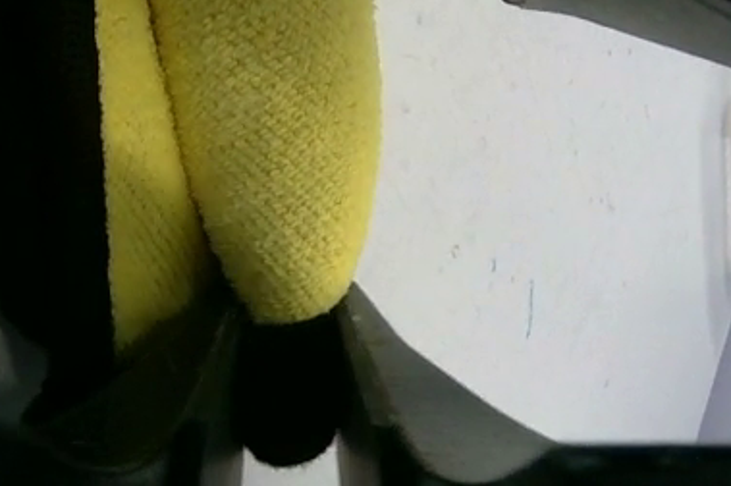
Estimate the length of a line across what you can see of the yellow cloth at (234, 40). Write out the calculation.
Real size: about 4.3 cm
Opposite edges: (100, 49), (373, 32)
Apparent size = sqrt((373 - 100)^2 + (49 - 32)^2) = 274 px
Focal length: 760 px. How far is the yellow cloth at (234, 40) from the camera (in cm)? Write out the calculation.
Distance = focal length * real size / apparent size = 760 * 4.3 / 274 = 11.9 cm
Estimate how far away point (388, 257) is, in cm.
20.8
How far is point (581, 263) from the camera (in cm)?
33.4
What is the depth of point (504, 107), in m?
0.250
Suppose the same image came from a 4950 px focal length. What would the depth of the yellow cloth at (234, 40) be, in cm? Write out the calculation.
Distance = focal length * real size / apparent size = 4950 * 4.3 / 274 = 77.7 cm
